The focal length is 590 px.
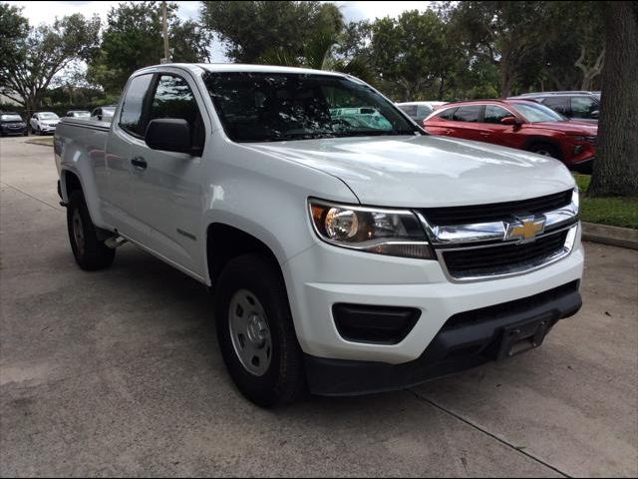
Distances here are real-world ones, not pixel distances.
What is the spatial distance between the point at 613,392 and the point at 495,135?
27.3 ft

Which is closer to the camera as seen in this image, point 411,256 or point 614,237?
point 411,256

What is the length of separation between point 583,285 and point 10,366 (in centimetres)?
434

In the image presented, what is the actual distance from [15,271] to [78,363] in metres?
2.55

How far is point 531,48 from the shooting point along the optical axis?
30094mm

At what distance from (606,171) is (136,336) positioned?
651 cm

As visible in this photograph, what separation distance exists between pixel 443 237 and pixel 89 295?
3.43m

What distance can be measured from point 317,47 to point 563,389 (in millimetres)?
9911

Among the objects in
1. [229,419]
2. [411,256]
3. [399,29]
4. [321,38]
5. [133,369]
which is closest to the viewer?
[411,256]

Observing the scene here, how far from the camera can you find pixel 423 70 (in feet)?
140

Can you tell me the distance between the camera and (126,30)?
36.3 m

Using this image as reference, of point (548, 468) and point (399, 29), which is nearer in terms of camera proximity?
point (548, 468)

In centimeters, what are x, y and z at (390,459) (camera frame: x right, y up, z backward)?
(32, -97, -259)

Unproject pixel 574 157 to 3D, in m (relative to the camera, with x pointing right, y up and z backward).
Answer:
(4.28, 1.38, -9.79)

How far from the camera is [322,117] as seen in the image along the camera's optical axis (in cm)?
382

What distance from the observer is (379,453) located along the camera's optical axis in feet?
8.66

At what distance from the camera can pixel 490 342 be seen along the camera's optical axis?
2.60 m

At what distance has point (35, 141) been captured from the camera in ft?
90.7

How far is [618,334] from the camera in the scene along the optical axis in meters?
3.93

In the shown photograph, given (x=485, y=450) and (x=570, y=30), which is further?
(x=570, y=30)

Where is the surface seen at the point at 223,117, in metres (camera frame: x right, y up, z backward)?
(-0.56, 0.72, -3.44)

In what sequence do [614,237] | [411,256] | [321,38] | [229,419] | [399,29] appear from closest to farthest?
[411,256], [229,419], [614,237], [321,38], [399,29]

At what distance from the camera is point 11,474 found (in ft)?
8.29
